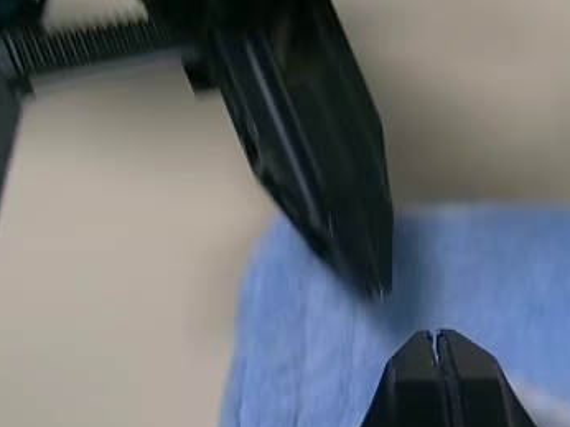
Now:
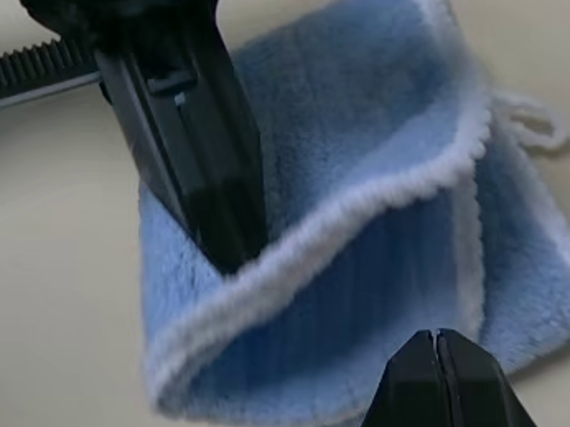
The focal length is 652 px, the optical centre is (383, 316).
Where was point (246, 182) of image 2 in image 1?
moved
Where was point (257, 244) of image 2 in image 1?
moved
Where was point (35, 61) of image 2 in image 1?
moved
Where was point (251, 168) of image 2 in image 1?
moved
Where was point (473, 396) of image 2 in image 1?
on the gripper
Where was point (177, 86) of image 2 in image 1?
moved
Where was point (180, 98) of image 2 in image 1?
moved
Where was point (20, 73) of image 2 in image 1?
moved
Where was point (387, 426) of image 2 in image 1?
on the gripper
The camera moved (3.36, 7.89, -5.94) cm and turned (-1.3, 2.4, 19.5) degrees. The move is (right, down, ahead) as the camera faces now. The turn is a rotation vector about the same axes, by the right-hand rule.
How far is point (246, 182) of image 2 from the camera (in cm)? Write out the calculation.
Match in image 1: it moved, so can't triangulate
Depth ≈ 17.9 cm
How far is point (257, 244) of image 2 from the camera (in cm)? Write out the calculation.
Match in image 1: it moved, so can't triangulate
Depth ≈ 18.3 cm
